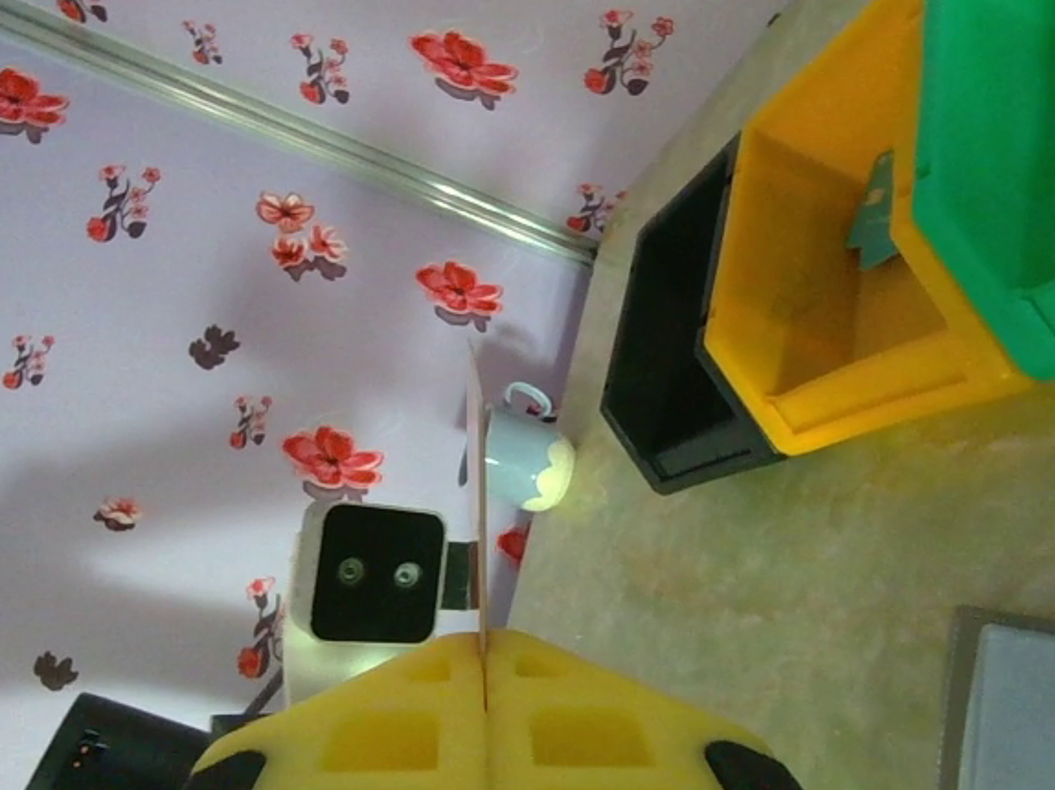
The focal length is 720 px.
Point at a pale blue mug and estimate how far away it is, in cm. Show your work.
Pixel: (530, 460)
Edges: (529, 384), (529, 509)
Apparent size = 509 - 384 = 125 px
Actual size ≈ 12.9 cm
Distance = focal length · actual size / apparent size = 720 · 12.9 / 125 = 74.3 cm
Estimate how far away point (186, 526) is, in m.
0.773
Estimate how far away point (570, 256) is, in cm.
98.6
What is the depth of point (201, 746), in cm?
24.9
